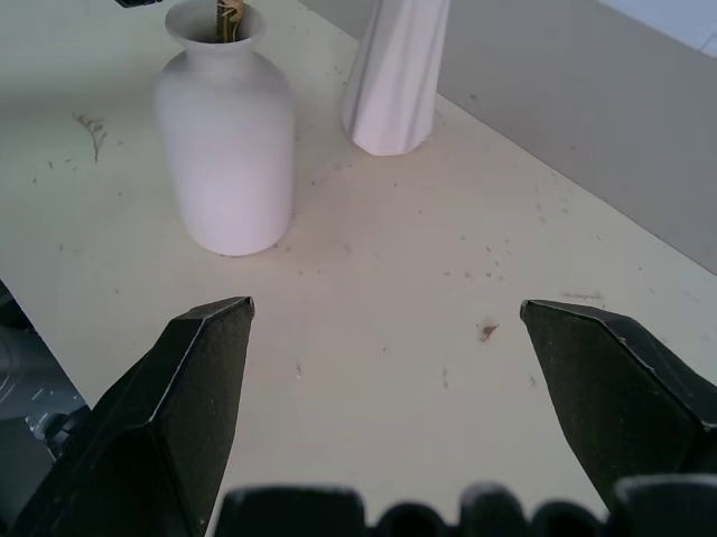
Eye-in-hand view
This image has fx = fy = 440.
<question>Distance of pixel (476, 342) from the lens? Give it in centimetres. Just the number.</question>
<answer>29.2</answer>
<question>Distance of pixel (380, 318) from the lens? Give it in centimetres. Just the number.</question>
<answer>29.1</answer>
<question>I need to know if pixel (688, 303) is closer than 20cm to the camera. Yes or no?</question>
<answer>No.</answer>
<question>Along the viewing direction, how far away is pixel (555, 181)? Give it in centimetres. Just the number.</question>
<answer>41.5</answer>
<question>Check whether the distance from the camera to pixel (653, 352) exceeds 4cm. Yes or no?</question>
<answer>Yes.</answer>
